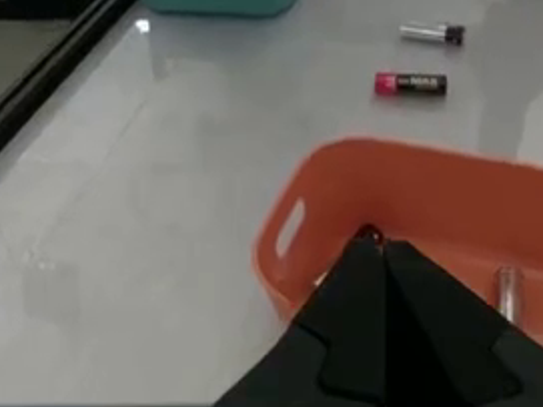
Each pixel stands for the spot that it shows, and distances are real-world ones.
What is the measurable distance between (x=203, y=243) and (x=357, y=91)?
164mm

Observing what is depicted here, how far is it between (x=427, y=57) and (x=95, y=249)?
0.890 feet

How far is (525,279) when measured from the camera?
1.007ft

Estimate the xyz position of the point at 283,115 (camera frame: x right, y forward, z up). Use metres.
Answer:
(0.009, 0.438, 0.060)

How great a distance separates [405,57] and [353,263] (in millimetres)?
405

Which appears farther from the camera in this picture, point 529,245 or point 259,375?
point 529,245

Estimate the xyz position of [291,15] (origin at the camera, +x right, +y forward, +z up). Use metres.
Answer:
(0.017, 0.538, 0.159)

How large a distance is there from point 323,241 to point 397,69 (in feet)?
0.62

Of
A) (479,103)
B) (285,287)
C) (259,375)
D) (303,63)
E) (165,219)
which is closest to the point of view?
(259,375)

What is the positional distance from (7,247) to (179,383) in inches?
5.61

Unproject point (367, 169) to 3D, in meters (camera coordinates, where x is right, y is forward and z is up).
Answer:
(0.048, 0.321, 0.017)

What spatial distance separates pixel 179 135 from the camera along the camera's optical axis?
0.43 m

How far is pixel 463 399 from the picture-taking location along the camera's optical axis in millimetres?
61

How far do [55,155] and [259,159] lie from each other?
13.7 cm

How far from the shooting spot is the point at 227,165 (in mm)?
407

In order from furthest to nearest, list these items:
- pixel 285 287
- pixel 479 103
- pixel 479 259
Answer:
pixel 479 103, pixel 479 259, pixel 285 287

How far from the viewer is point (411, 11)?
1.713ft

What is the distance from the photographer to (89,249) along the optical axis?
0.37 metres

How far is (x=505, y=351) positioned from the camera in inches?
2.63

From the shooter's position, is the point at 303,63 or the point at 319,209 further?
the point at 303,63

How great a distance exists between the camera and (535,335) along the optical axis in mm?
286

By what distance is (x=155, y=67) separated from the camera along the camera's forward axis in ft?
1.65

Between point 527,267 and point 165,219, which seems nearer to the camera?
point 527,267
